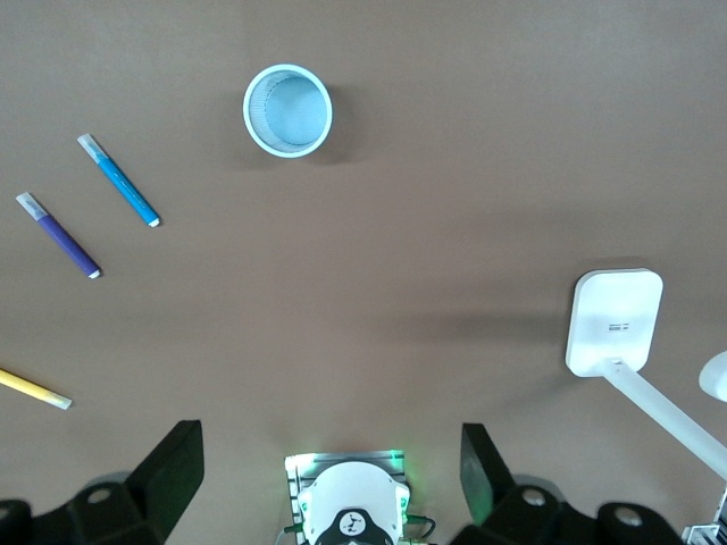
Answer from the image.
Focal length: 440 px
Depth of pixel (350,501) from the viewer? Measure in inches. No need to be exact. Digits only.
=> 26
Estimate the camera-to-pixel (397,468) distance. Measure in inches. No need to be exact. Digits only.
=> 29
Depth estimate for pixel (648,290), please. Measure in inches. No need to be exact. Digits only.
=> 24
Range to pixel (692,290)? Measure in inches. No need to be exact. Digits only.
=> 25
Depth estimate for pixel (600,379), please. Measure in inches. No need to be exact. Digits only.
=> 27
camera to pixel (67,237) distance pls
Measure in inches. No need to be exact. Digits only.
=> 23
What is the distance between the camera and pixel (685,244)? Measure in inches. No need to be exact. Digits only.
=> 24
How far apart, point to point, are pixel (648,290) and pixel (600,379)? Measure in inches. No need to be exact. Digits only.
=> 6
